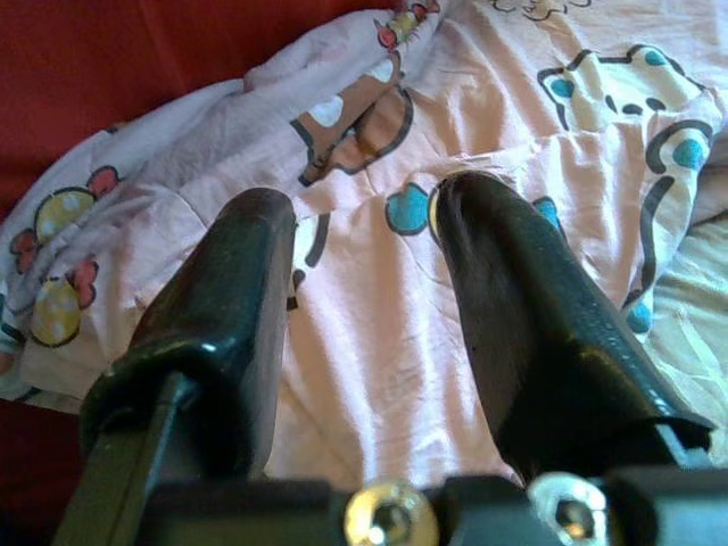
Let me check the distance from the spot at pixel (488, 98) to the spot at pixel (633, 96). Answer in metres.
0.16 metres

What's the z-distance of the spot at pixel (167, 270) from the camera, in metres?
0.38 metres

Compared with the spot at pixel (633, 96), is the spot at pixel (547, 276) farther from the camera?
no

Distance of the spot at pixel (395, 135) from the lens, in metres?
0.49 metres

At what distance from the camera does the spot at pixel (488, 98) appear, in metres?
0.49 metres

camera to the spot at pixel (581, 463) distance pls
Answer in metres.
0.07 metres

What's the camera depth reading for the spot at pixel (42, 59), in metres?
0.37 metres

